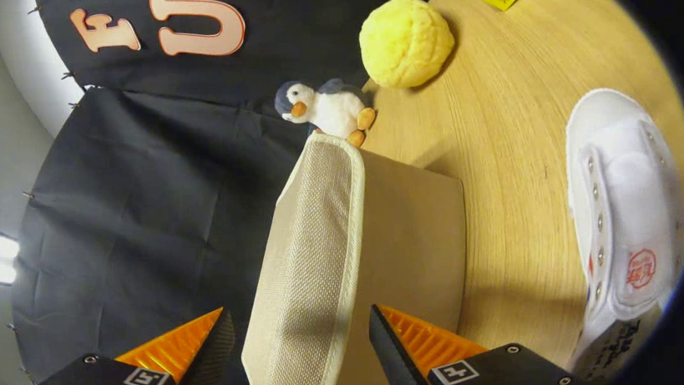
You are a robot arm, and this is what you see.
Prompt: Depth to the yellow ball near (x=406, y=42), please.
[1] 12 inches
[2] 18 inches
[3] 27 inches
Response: [1] 12 inches

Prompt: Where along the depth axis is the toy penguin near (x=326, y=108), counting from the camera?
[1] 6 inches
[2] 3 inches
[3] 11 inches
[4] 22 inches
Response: [4] 22 inches

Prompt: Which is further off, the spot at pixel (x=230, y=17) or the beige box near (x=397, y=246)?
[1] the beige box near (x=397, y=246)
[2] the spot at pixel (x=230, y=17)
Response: [2] the spot at pixel (x=230, y=17)

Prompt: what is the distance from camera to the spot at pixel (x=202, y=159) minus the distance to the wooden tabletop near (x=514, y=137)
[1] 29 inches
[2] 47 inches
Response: [1] 29 inches

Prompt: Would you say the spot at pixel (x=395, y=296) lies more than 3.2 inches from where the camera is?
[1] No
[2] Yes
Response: [2] Yes

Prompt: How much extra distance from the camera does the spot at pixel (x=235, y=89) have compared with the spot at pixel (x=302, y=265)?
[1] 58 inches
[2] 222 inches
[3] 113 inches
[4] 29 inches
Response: [4] 29 inches

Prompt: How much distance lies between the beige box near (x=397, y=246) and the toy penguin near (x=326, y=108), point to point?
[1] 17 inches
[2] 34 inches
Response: [1] 17 inches

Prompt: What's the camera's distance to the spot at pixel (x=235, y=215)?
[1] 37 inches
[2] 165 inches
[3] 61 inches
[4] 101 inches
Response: [1] 37 inches

